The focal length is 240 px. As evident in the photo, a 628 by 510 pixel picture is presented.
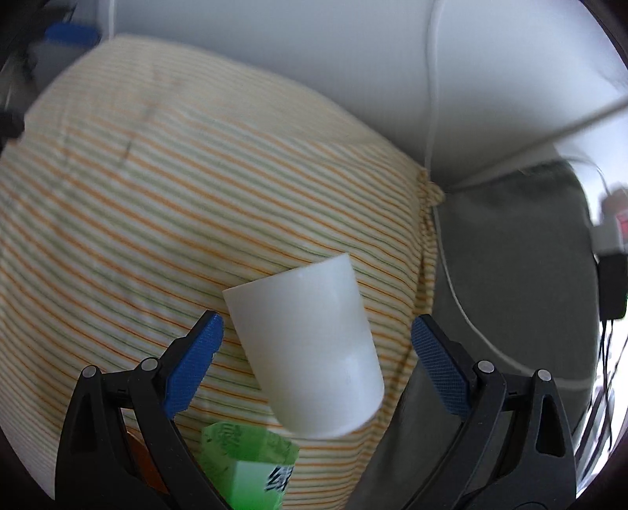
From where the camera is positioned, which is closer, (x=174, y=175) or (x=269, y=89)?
(x=174, y=175)

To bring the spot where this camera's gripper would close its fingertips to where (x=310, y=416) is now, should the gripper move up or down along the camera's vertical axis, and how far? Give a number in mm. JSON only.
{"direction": "down", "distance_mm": 43}

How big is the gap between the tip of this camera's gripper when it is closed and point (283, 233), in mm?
69

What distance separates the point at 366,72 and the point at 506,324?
0.29m

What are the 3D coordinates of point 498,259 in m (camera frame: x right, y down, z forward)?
(0.187, 0.011, 0.195)

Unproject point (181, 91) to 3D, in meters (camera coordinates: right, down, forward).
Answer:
(-0.116, -0.137, 0.154)

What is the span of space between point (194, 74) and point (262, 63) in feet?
0.33

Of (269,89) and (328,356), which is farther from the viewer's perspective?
(269,89)

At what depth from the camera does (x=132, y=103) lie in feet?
0.43

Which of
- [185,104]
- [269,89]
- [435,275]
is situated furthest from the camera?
[435,275]

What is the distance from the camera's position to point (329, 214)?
19.5 cm

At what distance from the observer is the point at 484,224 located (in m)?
0.23

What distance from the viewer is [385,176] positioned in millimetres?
238

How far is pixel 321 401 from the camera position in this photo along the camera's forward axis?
93mm

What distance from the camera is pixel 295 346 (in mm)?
93

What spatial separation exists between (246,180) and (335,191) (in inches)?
3.01

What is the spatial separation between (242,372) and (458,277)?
0.23 metres

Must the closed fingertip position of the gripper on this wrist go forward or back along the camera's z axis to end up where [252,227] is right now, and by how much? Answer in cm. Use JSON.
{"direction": "forward", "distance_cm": 3.5}

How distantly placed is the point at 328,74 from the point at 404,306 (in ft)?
0.88

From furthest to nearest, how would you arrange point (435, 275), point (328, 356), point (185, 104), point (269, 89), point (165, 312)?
point (435, 275) > point (269, 89) > point (185, 104) > point (165, 312) > point (328, 356)

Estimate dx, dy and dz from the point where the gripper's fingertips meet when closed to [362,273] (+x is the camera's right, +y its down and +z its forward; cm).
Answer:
(3.9, -1.6, 7.0)

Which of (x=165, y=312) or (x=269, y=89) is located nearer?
(x=165, y=312)

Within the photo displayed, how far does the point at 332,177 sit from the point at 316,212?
0.125 ft

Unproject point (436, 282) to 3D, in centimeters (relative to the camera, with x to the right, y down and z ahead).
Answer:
(13.4, 3.7, 24.2)

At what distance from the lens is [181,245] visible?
0.14 meters

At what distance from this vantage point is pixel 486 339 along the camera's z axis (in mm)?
169

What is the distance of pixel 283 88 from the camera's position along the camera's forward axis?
0.20 m
